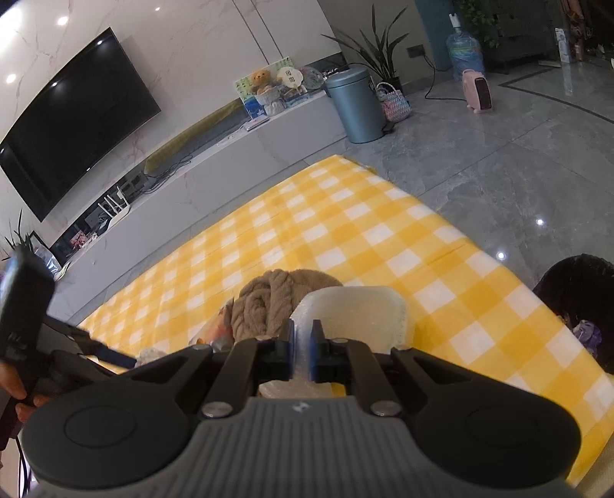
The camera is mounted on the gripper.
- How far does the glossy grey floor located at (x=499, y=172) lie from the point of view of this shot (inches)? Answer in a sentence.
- The glossy grey floor located at (x=499, y=172) sits 34.5 inches from the camera.
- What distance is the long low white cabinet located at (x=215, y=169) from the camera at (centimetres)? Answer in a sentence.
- The depth of the long low white cabinet located at (x=215, y=169) is 153.8 centimetres.
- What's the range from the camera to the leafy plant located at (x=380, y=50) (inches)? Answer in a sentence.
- From where the picture was taken, the leafy plant located at (x=380, y=50) is about 55.4 inches away.
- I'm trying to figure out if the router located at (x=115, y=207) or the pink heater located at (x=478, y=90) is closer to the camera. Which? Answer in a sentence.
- The router located at (x=115, y=207) and the pink heater located at (x=478, y=90) differ in depth, and the closer of them is the pink heater.
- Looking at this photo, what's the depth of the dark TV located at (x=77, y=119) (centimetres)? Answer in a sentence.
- Looking through the camera, the dark TV located at (x=77, y=119) is about 118.2 centimetres away.
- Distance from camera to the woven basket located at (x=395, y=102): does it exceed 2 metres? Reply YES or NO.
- NO
